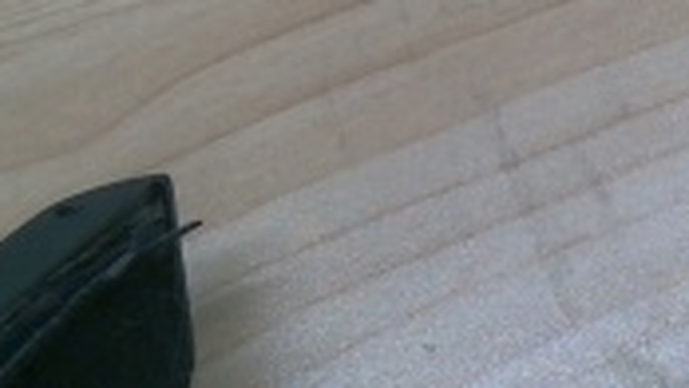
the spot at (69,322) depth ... 7.4cm
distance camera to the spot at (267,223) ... 11.2cm
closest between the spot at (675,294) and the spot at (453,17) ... the spot at (675,294)
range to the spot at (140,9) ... 12.9cm
